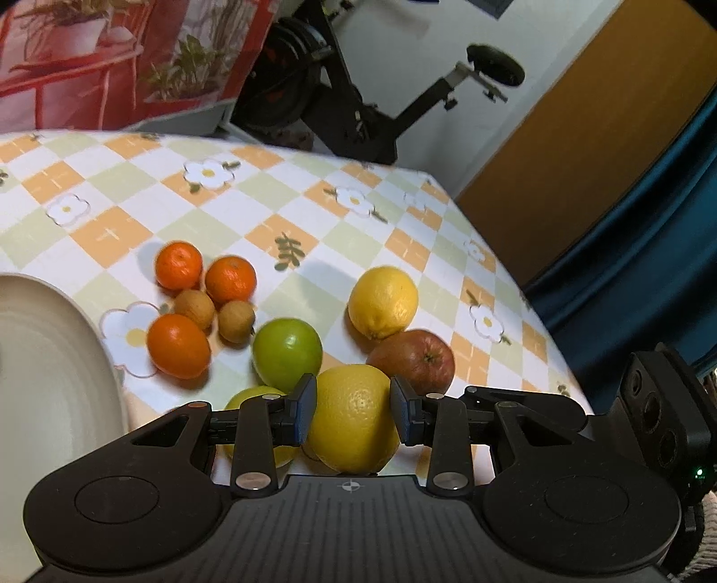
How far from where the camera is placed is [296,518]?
5.1 cm

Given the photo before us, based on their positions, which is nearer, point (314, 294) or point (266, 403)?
point (266, 403)

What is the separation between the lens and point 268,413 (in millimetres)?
97

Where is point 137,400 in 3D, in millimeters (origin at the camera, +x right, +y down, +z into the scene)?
(-130, 59, 168)

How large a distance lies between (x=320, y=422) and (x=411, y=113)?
1118mm

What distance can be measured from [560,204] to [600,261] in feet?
0.60

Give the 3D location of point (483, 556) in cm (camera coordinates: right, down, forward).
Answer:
(2.1, 4.1, 4.0)

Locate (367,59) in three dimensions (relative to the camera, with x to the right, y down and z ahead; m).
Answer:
(0.068, -1.026, 1.147)

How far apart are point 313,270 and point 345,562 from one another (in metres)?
0.27

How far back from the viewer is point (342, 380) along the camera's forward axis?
0.15 m

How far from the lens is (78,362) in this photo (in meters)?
0.15

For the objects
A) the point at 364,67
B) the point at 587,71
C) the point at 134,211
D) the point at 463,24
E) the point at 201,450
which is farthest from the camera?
the point at 364,67

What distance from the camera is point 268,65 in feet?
3.37

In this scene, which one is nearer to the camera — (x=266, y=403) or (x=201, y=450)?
(x=201, y=450)

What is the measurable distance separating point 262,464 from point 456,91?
1450 mm

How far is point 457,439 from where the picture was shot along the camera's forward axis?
77 millimetres

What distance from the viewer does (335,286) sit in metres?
0.30

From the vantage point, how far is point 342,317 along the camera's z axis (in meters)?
0.29

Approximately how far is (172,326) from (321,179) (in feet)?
0.96

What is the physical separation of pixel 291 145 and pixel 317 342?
1.36 metres

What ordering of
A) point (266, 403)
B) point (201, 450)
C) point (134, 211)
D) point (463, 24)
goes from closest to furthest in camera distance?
point (201, 450) < point (266, 403) < point (134, 211) < point (463, 24)

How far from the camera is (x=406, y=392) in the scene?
0.406ft

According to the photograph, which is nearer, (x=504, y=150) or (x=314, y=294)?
(x=314, y=294)
